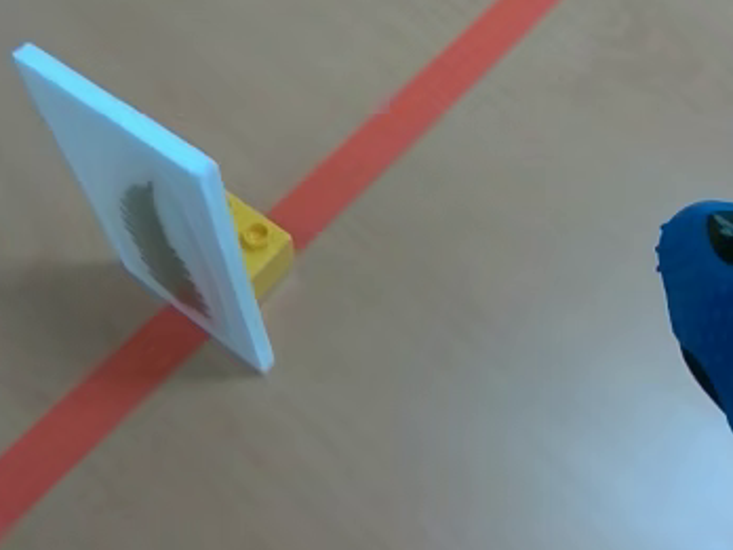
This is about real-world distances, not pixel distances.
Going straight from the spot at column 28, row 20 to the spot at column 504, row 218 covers 218 mm.
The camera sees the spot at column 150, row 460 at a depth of 269 mm.
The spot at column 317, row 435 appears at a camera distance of 270 mm.
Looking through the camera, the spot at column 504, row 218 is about 302 mm away.
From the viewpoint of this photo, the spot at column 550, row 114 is 321 mm away.
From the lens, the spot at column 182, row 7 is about 348 mm away.
